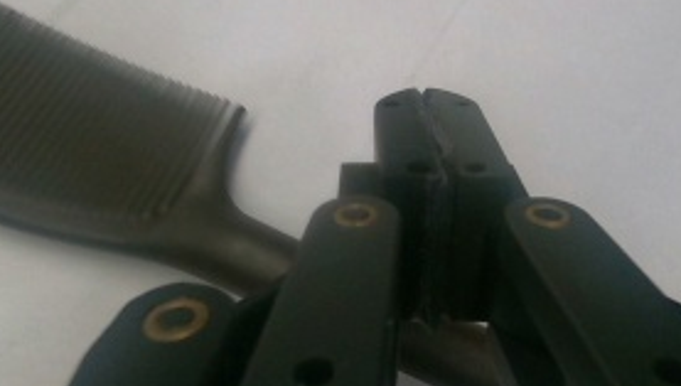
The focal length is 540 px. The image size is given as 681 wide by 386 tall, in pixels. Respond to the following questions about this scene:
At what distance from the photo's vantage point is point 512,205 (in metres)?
0.081

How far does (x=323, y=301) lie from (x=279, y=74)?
107mm

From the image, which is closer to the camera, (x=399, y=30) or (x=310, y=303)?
(x=310, y=303)

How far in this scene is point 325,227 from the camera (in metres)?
0.078

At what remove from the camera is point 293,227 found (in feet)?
0.489

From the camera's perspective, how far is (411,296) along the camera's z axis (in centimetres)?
9.0

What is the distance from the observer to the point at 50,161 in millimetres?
141

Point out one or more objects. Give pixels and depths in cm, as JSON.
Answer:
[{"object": "dark comb", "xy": [50, 138], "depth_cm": 14.3}]

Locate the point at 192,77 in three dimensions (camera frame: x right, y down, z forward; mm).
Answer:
(-42, -33, 156)

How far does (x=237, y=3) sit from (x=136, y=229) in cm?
7.3

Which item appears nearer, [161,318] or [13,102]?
[161,318]

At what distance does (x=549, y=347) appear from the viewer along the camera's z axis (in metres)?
0.065

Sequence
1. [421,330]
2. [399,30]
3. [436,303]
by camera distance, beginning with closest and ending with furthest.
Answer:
[436,303] → [421,330] → [399,30]

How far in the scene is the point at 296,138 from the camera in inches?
6.07

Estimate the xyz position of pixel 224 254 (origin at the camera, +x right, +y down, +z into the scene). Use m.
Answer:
(-0.028, 0.015, 0.132)

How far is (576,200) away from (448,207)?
0.092 m

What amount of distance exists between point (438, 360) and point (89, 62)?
0.121 metres

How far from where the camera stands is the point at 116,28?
15.7cm
